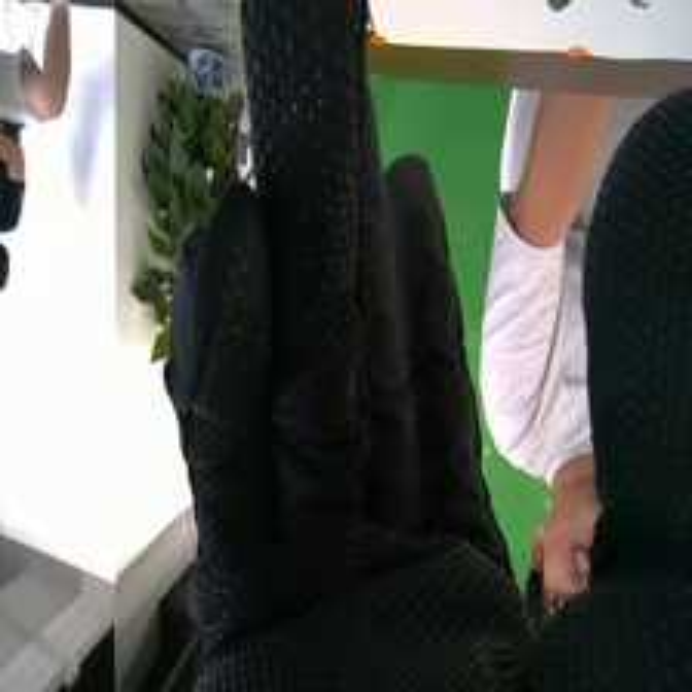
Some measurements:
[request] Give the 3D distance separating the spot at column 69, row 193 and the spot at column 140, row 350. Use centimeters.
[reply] 76
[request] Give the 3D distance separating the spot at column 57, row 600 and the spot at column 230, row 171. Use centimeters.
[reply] 228
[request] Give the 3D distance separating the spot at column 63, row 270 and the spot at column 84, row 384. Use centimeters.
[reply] 48
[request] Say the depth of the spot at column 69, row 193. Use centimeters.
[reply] 240
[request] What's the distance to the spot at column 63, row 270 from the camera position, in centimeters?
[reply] 245
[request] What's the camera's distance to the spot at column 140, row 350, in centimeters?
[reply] 269
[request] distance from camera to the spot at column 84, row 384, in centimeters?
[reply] 250
